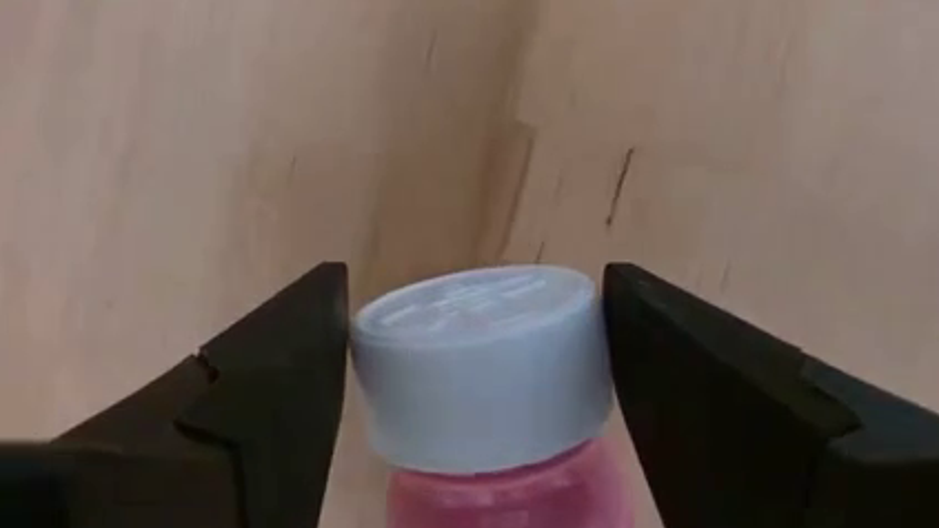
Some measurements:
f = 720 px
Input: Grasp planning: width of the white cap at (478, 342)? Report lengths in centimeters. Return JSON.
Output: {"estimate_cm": 3.3}
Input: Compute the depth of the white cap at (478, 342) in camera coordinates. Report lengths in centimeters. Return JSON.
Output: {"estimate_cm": 9.2}
